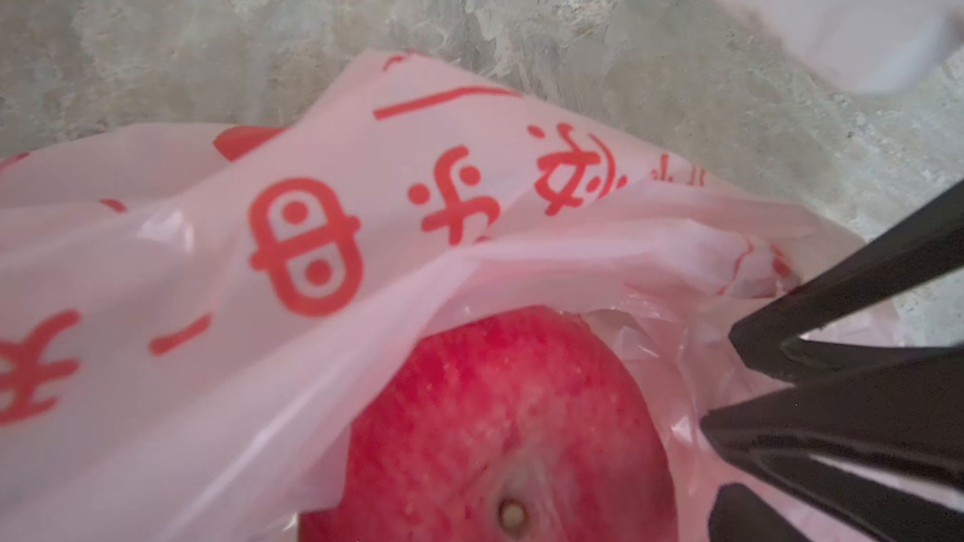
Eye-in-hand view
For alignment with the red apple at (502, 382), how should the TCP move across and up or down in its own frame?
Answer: Go 0.3 centimetres right and 2.0 centimetres up.
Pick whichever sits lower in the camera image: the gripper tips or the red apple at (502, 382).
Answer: In the camera image, the gripper tips appear lower than the red apple at (502, 382).
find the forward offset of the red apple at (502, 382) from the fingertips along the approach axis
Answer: Around 0.8 centimetres forward.
